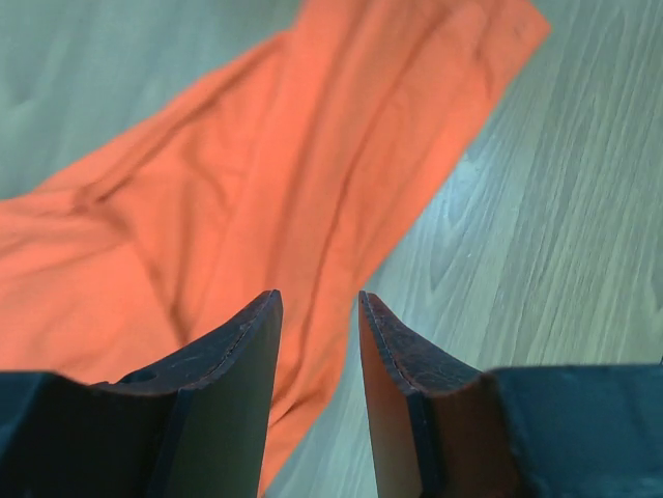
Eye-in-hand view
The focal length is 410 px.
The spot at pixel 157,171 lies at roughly 24.5 cm from the camera.
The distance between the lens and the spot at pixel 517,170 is 27.4 cm.
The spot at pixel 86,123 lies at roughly 24.0 cm from the camera.
